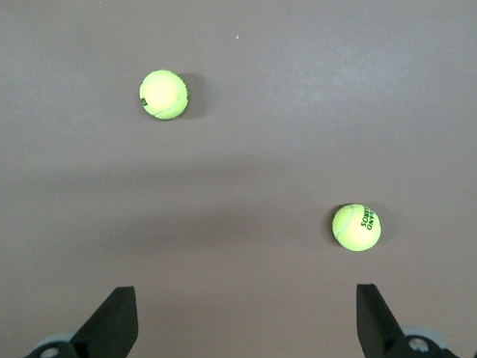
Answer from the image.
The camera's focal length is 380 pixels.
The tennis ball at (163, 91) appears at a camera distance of 50.9 cm.
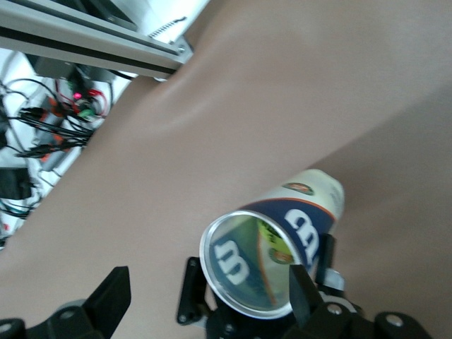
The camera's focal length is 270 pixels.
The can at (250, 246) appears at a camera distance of 18.6 cm.
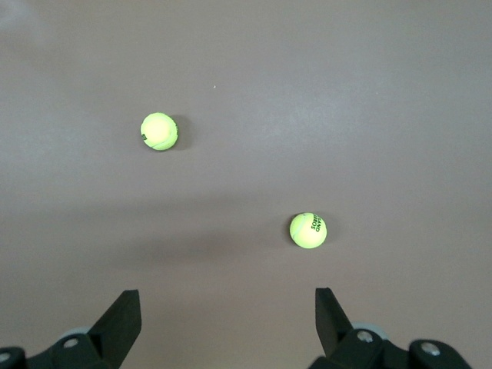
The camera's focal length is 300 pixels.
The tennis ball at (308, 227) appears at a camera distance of 54.1 cm.
